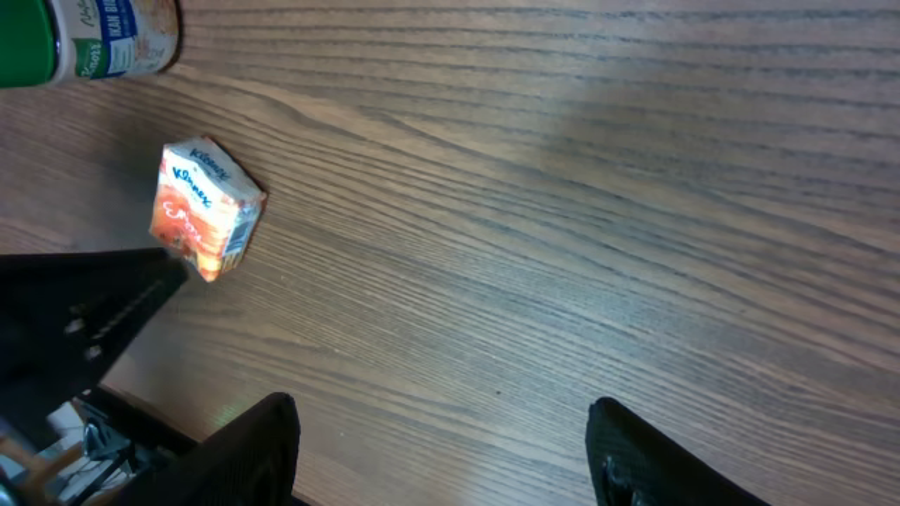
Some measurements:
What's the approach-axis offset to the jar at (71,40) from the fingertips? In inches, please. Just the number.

5.4

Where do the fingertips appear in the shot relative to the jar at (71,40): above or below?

Below.

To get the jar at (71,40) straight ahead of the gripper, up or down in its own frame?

up

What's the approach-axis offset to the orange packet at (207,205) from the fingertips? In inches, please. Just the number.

6.4

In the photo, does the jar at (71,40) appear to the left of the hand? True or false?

True.

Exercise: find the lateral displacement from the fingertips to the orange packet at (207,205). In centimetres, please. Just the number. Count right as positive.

-13.2

